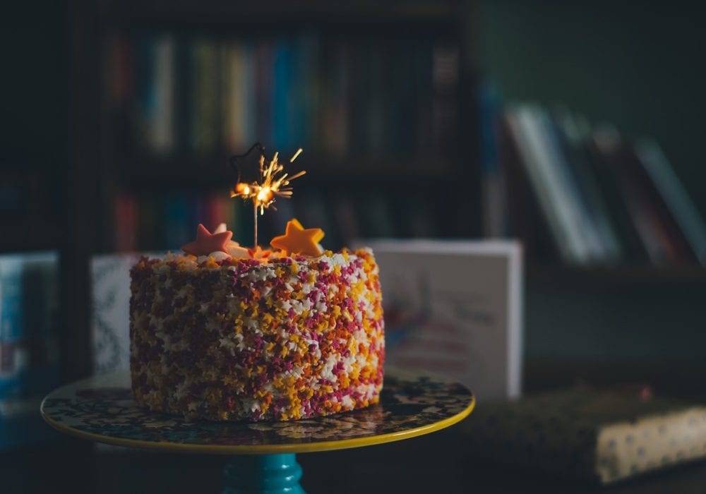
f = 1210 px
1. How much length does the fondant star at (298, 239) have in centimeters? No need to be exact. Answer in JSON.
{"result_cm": 4}
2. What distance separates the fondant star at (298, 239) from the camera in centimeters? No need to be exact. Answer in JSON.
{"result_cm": 93}
